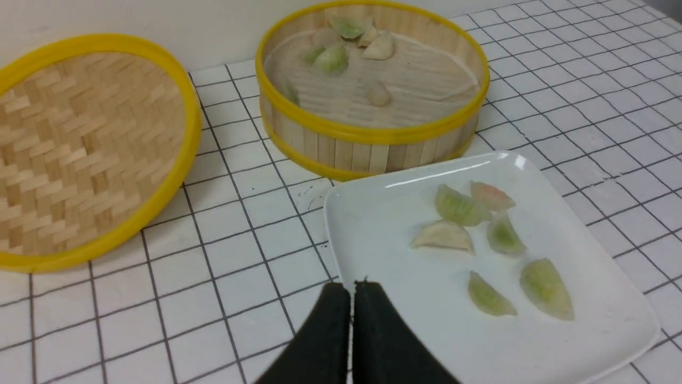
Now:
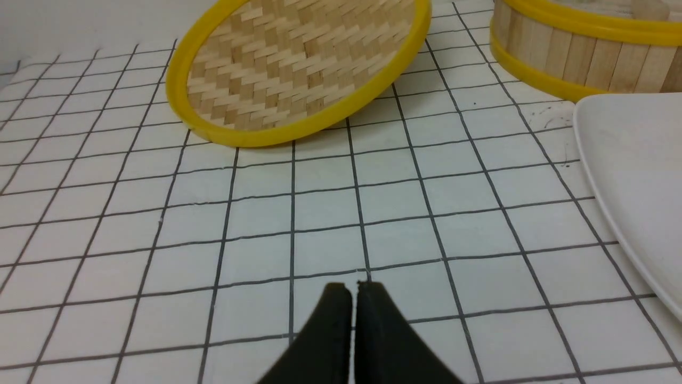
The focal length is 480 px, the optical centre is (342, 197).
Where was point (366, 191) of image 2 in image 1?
[167, 302]
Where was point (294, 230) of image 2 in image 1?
[104, 359]
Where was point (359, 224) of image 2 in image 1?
[163, 339]
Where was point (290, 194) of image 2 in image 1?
[94, 319]
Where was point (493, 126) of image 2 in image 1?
[269, 212]
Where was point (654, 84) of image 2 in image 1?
[380, 167]
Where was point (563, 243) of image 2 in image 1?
hidden
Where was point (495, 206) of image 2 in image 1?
[275, 296]
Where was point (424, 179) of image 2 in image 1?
[216, 279]
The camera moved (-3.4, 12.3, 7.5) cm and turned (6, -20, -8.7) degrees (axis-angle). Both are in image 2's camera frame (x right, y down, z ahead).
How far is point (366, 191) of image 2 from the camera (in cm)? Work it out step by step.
Match in image 1: (167, 302)
Lens distortion: small
Without the rotation = (167, 302) rotated by (-6, 20, 8.7) degrees = (322, 333)
Parallax in y = 333 - 191 = 142 px
Pixels from centre = 333 - 197 = 136 px
Depth = (focal length · move down - pixels from centre · move ahead) / parallax = (480 · 12.3 - 136 · 7.5) / 142 = (5904 - 1020) / 142 = 4884 / 142 = 34.4 cm
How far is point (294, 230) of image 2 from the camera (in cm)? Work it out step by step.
Match in image 1: (104, 359)
Lens distortion: small
Without the rotation = (104, 359) rotated by (-6, 20, 8.7) degrees = (260, 373)
Parallax in y = 373 - 230 = 143 px
Pixels from centre = 373 - 197 = 176 px
Depth = (focal length · move down - pixels from centre · move ahead) / parallax = (480 · 12.3 - 176 · 7.5) / 143 = (5904 - 1320) / 143 = 4584 / 143 = 32.1 cm
